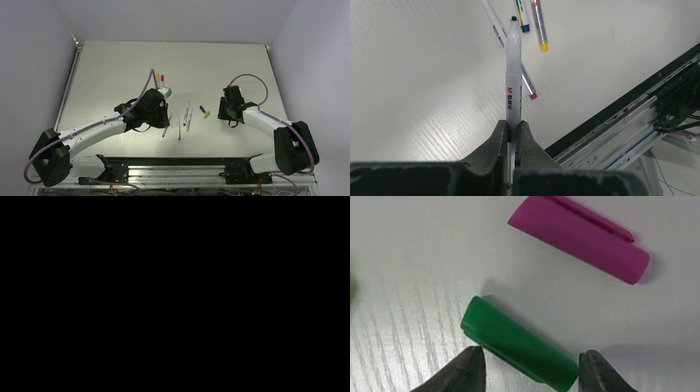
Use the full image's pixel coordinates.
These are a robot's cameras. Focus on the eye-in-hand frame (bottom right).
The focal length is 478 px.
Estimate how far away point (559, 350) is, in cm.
15.8
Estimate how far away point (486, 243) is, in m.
0.149
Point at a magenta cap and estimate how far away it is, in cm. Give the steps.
Location: (577, 236)
Endpoints: (523, 202), (648, 265)
Span in the image = √((648 − 523)² + (265 − 202)²) = 140 px
Real span ≈ 4.1 cm
Distance = focal length × real span / span in the image = 478 × 4.1 / 140 = 14.0 cm
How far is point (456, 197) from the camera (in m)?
0.145
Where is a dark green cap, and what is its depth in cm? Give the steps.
Location: (517, 343)
Endpoints: (465, 310), (573, 382)
Span in the image = √((573 − 465)² + (382 − 310)²) = 130 px
Real span ≈ 4.2 cm
Distance = focal length × real span / span in the image = 478 × 4.2 / 130 = 15.4 cm
